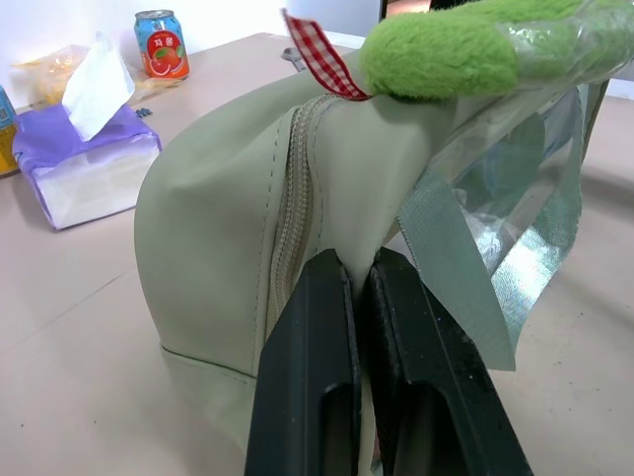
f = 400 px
For this image, determine the depth of the spot at pixel (100, 146). Answer in centimetres. Return JSON.
Answer: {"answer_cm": 30.4}
For this image, determine the depth of the keychain at (448, 51). Answer in centimetres. Return JSON.
Answer: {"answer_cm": 8.0}
For this image, determine the depth of the spot at pixel (531, 225). Answer in centimetres. Return JSON.
Answer: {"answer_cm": 18.8}
